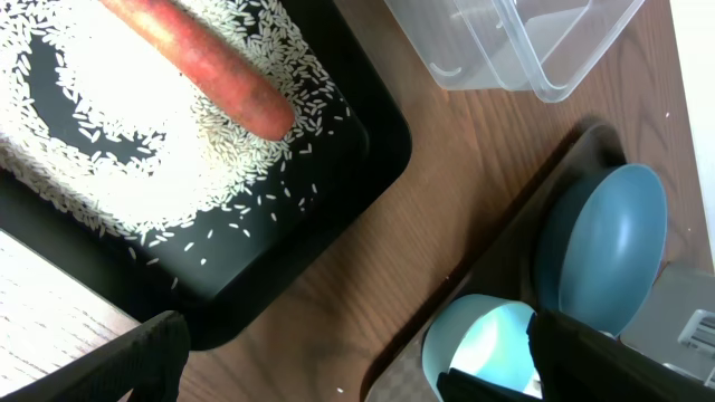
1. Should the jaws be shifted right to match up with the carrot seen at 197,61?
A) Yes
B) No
B
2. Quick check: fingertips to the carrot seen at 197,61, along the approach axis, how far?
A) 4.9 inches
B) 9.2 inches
A
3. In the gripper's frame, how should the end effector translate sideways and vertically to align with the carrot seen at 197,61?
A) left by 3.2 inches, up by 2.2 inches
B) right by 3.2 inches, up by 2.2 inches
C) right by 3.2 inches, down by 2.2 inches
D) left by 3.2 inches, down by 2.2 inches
A
